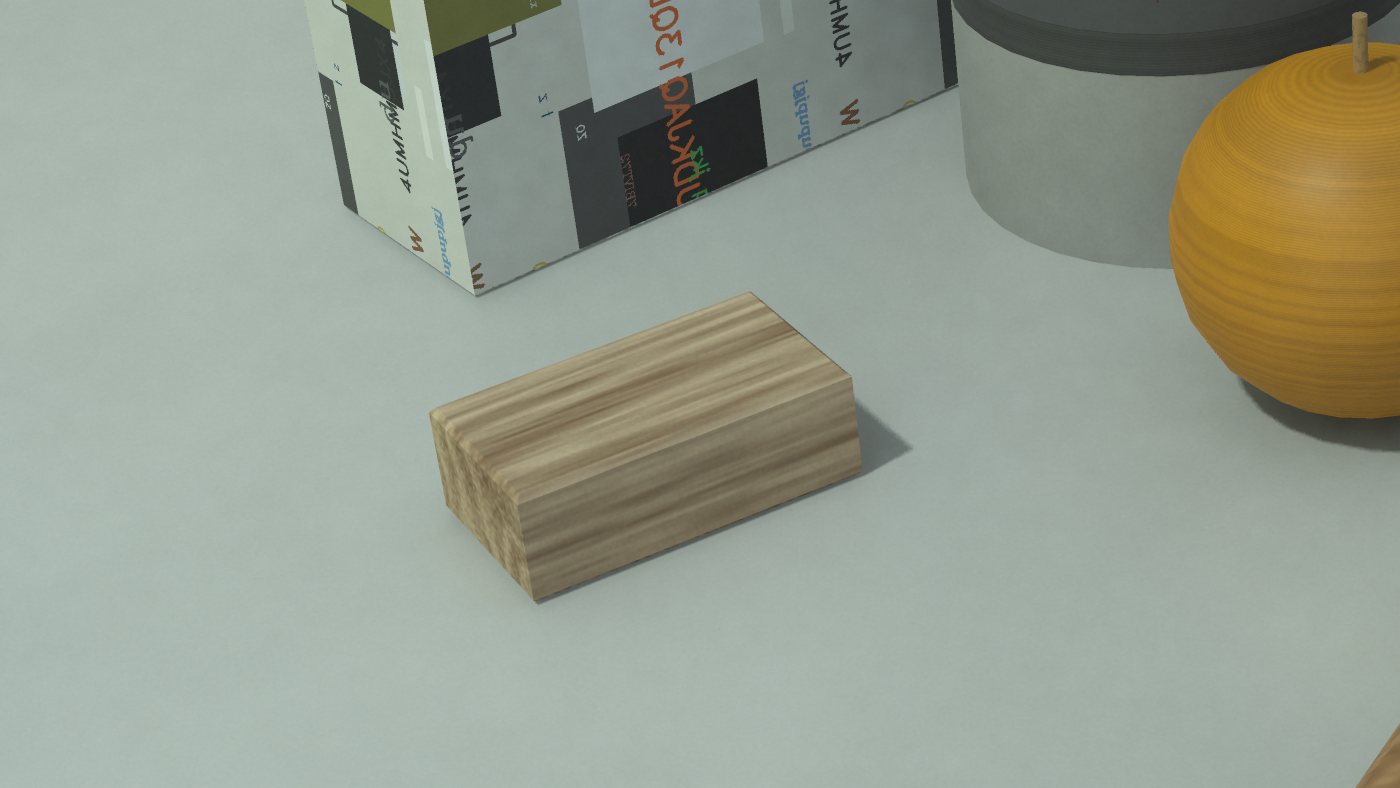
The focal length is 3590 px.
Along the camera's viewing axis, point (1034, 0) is 25.4 inches out.
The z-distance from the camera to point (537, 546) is 23.2 inches.
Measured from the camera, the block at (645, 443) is 23.4 inches away.
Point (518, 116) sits 26.5 inches from the camera.
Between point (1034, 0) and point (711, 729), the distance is 6.3 inches.
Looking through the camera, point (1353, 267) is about 22.7 inches away.
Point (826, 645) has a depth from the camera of 22.7 inches.
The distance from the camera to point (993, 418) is 24.7 inches.
